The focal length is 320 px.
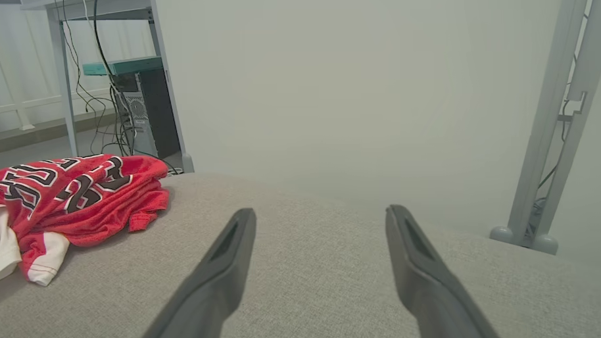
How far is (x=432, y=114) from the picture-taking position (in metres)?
0.601

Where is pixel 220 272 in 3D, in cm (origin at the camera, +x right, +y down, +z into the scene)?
(-1.9, 2.5, 7.8)

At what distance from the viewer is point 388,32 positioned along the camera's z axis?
0.608m

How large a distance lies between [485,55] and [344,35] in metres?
0.265

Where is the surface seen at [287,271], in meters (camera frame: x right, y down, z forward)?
(-0.013, 0.096, 0.300)

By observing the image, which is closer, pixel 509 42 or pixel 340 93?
pixel 509 42

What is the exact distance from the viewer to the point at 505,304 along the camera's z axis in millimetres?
249

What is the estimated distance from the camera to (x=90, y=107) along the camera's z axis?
2.138 metres

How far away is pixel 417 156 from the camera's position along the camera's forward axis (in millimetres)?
640

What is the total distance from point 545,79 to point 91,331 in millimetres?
655

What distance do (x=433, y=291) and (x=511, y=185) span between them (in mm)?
597

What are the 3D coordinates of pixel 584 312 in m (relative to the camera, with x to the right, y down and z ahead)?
(0.229, 0.115, 0.238)

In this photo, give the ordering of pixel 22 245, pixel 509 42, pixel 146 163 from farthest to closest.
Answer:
pixel 509 42, pixel 146 163, pixel 22 245

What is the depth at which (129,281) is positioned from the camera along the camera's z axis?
305 mm

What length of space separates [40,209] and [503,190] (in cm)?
67.7

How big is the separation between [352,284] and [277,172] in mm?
609

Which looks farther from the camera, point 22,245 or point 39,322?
point 22,245

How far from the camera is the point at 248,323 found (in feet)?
0.803

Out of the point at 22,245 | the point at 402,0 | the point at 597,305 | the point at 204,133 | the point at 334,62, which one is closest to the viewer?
the point at 597,305

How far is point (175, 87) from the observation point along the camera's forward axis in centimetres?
99.8

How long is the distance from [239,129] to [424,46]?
0.517 m

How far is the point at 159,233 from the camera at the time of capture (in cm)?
38.3

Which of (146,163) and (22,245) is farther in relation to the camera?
(146,163)
